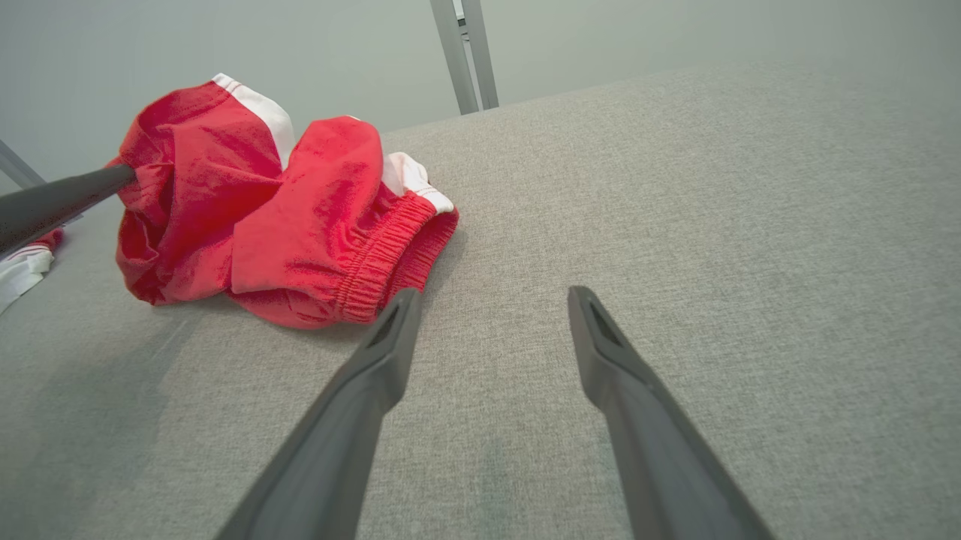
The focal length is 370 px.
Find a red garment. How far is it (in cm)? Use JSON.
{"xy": [311, 237], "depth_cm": 17.2}
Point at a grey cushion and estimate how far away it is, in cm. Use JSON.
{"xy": [736, 193], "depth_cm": 22.3}
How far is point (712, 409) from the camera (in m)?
0.149
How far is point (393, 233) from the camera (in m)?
0.187
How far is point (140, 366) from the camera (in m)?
0.229
